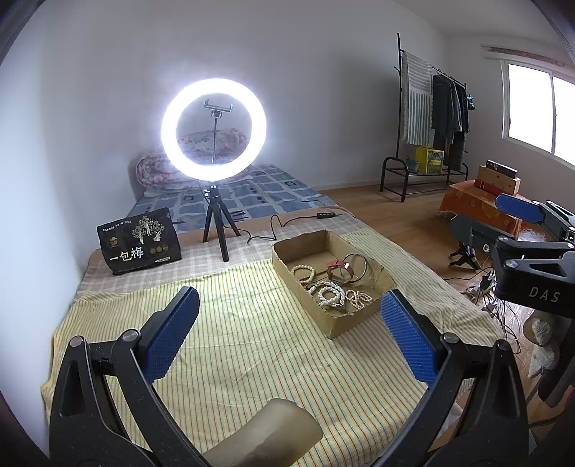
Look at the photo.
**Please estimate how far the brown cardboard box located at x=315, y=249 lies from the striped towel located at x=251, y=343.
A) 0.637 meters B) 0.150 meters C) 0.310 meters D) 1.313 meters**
C)

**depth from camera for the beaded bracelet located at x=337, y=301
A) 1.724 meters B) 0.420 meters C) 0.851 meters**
B)

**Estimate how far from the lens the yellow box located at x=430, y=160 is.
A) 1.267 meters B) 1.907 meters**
B)

